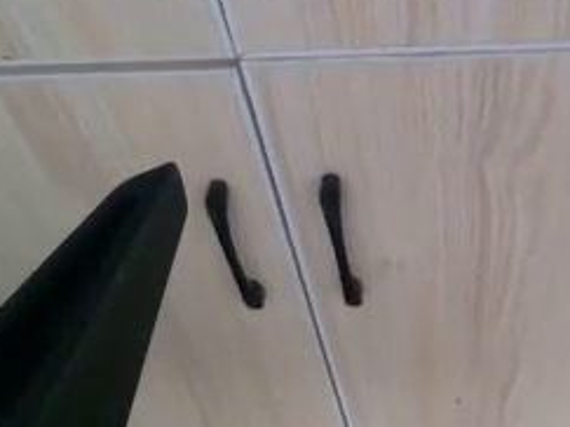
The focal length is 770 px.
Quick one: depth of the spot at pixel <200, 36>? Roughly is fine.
approximately 421 mm
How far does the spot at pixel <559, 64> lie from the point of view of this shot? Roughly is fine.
approximately 406 mm
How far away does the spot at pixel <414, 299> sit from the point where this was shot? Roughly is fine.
approximately 628 mm
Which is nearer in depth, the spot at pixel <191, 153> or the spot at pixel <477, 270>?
the spot at pixel <191, 153>
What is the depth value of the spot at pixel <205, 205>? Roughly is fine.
approximately 543 mm
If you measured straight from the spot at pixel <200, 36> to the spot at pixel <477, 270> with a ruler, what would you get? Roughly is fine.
approximately 288 mm
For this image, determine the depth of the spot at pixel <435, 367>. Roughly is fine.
approximately 723 mm
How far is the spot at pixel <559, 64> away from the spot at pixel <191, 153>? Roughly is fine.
approximately 234 mm
